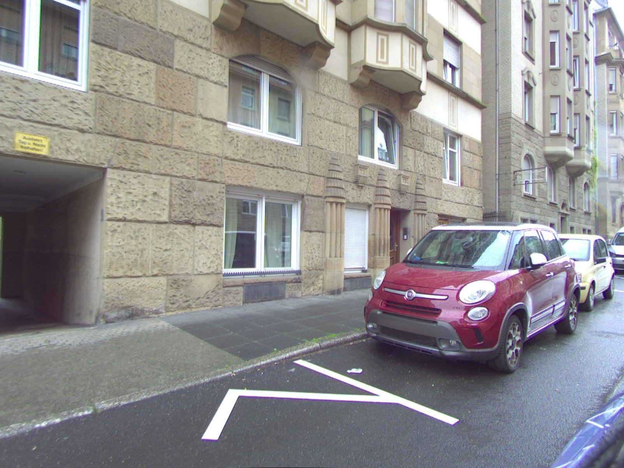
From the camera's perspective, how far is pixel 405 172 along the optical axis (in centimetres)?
1104

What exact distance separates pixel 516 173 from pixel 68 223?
16834 millimetres

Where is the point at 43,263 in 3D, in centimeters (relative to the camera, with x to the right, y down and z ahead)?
(-678, 71, 938)

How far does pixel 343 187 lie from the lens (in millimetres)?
9234

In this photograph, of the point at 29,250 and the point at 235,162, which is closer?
the point at 235,162

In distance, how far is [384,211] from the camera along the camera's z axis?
10.3 m

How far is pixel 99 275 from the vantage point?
5.84 metres

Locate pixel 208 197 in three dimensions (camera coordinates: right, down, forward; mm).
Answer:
(-1866, -624, 6840)

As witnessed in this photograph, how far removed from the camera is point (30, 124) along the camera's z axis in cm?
497

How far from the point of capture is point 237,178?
7280 millimetres

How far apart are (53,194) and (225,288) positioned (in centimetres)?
512

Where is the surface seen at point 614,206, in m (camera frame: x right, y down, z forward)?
(23.08, -2.06, 31.15)

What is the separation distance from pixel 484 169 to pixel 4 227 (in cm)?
1889

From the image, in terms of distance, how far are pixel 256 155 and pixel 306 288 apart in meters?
2.96

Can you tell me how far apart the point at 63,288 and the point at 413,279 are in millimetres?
6966

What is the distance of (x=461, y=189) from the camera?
44.7 ft

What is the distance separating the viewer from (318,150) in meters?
8.80

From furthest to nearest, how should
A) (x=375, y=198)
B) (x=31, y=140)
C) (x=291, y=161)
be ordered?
(x=375, y=198), (x=291, y=161), (x=31, y=140)

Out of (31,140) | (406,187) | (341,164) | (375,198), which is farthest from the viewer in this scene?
(406,187)

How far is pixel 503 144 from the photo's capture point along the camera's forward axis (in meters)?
17.4

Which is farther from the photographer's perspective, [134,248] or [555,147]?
[555,147]

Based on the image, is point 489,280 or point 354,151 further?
point 354,151

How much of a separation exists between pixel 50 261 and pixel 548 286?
982 centimetres
